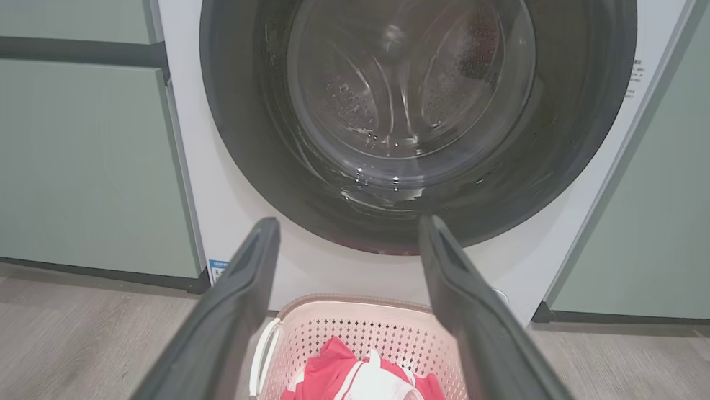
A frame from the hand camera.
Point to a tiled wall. I don't see any tiled wall in this image.
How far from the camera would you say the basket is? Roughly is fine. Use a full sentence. By my estimate, the basket is 60 cm from the camera.
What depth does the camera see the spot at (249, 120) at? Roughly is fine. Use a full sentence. The spot at (249, 120) lies at roughly 45 cm from the camera.
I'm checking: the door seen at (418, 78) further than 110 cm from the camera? No.
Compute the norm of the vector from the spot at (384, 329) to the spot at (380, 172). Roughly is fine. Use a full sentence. The straight-line distance between the spot at (384, 329) and the spot at (380, 172) is 27 cm.
